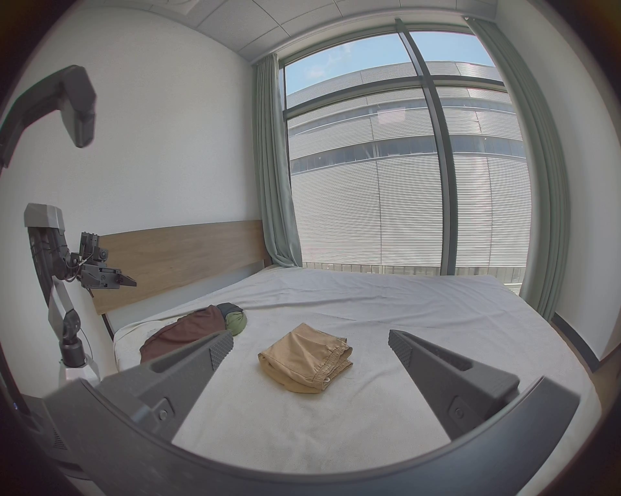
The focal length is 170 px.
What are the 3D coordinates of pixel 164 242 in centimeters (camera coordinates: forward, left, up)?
(83.8, 90.9, 3.9)

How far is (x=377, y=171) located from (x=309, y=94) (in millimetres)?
1169

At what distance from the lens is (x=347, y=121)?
1.30m

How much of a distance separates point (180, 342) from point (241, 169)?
1474 mm

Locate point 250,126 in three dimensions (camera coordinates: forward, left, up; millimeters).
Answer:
(1512, 643, 1334)

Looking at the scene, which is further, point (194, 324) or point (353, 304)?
point (353, 304)

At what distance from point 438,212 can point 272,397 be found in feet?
5.00

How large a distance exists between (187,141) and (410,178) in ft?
5.80

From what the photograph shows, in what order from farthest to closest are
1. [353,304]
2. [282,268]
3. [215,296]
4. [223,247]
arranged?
[282,268] → [223,247] → [215,296] → [353,304]

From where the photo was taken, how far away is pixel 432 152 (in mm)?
1044

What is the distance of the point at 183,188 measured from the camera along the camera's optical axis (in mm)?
970

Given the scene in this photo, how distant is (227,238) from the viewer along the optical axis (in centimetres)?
129.0

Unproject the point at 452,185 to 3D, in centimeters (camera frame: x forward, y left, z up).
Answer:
(94.0, -104.4, 45.8)

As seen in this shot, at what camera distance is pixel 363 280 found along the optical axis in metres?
1.15

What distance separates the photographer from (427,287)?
89.5cm

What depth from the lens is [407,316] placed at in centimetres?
64.9

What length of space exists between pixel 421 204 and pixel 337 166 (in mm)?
786

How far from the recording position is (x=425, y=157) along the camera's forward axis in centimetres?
107.9

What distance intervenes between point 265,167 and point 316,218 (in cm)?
70.4

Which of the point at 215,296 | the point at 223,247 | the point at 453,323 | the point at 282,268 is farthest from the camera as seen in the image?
the point at 282,268

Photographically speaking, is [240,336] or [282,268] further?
[282,268]

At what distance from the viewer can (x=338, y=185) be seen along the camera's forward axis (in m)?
1.42

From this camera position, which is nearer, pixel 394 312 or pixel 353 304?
pixel 394 312
